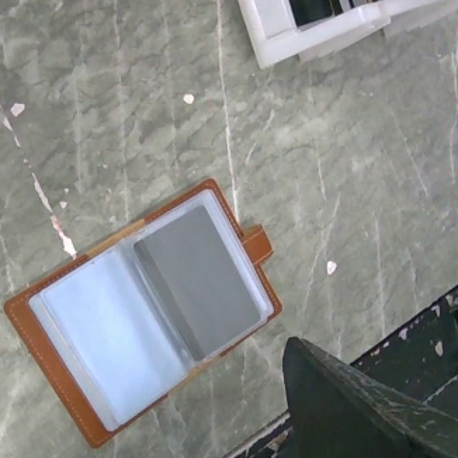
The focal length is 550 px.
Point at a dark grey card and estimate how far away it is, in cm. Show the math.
Location: (205, 298)
Opposite edges: (165, 224), (230, 341)
Apparent size = sqrt((230 - 165)^2 + (341 - 224)^2) = 134 px
True size: about 8.6 cm
Depth = focal length * true size / apparent size = 550 * 8.6 / 134 = 35.3 cm
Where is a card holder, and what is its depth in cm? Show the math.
Location: (124, 323)
Opposite edges: (46, 377), (265, 238)
Apparent size = sqrt((265 - 46)^2 + (377 - 238)^2) = 259 px
True size: about 16.8 cm
Depth = focal length * true size / apparent size = 550 * 16.8 / 259 = 35.7 cm
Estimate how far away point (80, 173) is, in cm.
33.1
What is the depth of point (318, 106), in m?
0.403
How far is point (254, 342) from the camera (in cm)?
37.9
